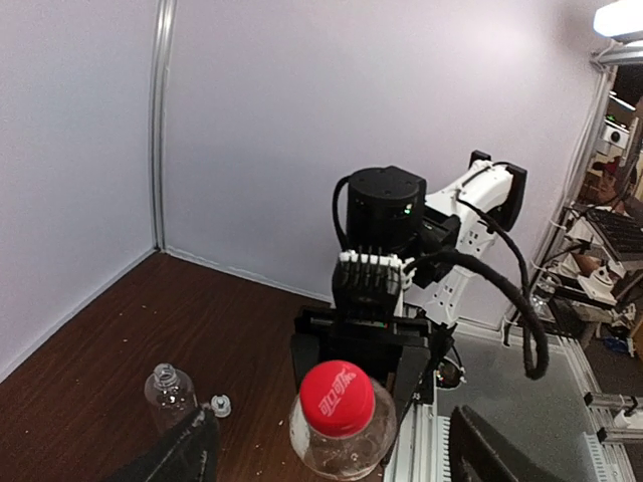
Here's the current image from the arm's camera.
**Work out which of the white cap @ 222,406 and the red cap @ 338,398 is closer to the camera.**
The red cap

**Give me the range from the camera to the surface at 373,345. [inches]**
Approximately 8.7 inches

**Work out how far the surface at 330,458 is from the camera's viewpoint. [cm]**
Approximately 14.3 centimeters

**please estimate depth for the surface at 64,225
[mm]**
Approximately 565 millimeters

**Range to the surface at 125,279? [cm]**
Approximately 75.3 centimeters

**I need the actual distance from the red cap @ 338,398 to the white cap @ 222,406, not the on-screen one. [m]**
Approximately 0.463 meters

